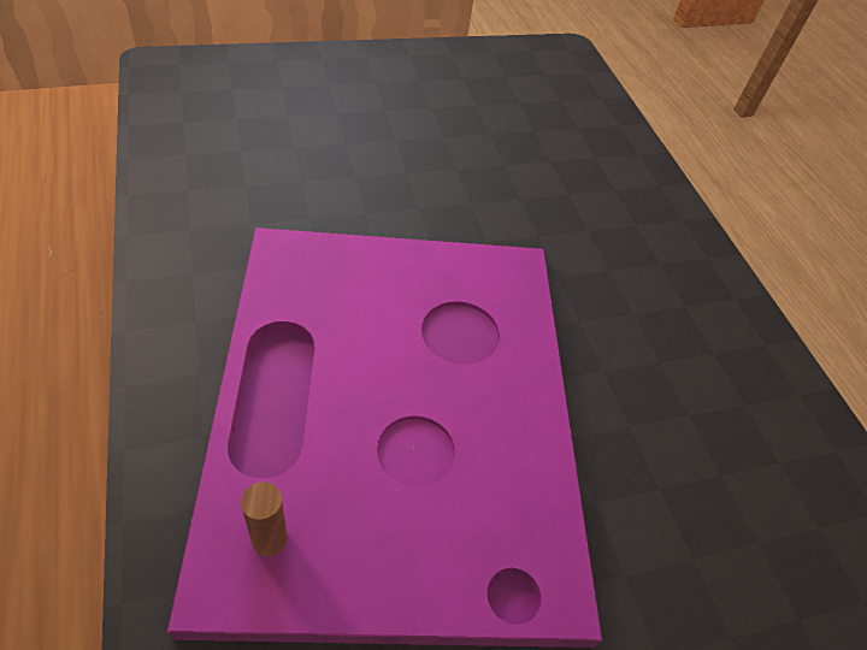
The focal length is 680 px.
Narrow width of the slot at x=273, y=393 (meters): 0.033 m
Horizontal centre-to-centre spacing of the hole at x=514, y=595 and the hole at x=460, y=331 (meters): 0.135 m
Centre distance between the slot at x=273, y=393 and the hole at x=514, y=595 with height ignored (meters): 0.141 m
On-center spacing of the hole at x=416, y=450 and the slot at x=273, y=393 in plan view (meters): 0.073 m
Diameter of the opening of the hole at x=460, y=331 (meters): 0.042 m
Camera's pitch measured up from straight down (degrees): 38°
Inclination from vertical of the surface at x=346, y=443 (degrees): 90°
